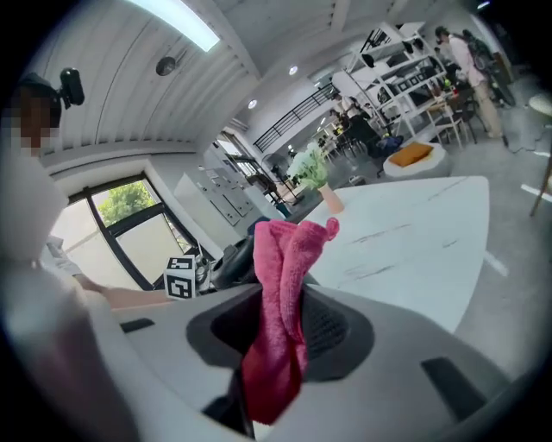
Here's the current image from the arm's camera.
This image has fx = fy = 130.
the point at (190, 244) distance from lens: 169 centimeters
depth of the point at (209, 249): 175 centimeters
depth of the pink cloth near (280, 320): 8 centimeters
estimated depth of the point at (173, 144): 178 centimeters
lens-to-point at (219, 217) distance: 150 centimeters
